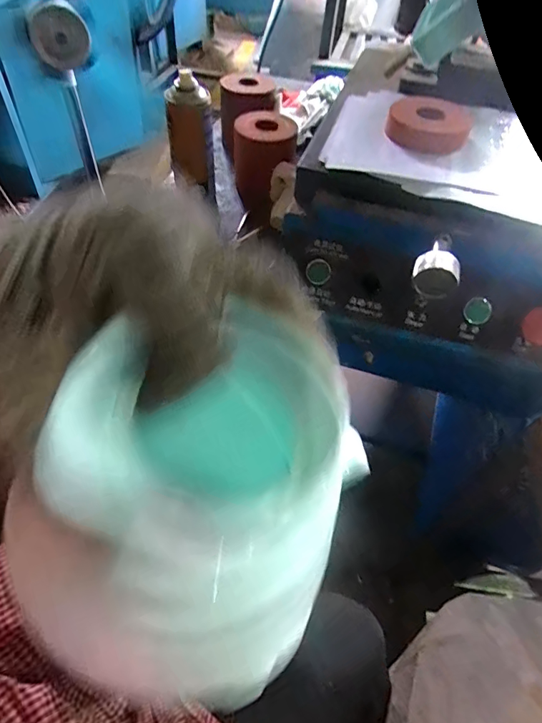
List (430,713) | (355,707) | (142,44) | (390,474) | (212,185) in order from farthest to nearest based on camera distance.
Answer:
(142,44), (390,474), (212,185), (430,713), (355,707)

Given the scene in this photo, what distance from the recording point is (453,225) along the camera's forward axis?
0.459m

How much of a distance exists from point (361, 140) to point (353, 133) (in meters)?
0.024

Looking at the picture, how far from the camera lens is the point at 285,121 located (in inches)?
27.98

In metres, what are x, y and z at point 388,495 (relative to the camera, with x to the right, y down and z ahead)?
(0.286, 0.326, 1.087)

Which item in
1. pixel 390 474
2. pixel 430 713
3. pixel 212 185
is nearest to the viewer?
pixel 430 713

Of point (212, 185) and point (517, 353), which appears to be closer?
point (517, 353)

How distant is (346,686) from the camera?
1.198ft

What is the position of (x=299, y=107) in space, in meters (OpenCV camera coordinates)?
(0.061, -0.547, 0.962)

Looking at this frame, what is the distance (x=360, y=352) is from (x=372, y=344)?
18 millimetres

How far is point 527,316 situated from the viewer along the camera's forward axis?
48.7 centimetres

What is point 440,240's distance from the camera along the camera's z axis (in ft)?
1.557

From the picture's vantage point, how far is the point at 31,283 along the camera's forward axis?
12.0cm

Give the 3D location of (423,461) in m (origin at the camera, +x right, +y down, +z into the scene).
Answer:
(0.362, 0.237, 1.060)

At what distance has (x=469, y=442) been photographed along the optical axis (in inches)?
30.36

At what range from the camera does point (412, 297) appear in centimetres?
50.6

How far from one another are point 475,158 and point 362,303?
0.221 meters

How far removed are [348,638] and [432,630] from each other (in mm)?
205

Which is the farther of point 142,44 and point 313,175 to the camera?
point 142,44

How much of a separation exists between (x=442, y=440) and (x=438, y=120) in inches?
25.61

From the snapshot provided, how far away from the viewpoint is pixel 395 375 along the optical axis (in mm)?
580

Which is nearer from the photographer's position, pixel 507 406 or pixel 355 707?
pixel 355 707

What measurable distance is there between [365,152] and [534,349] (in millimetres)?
298
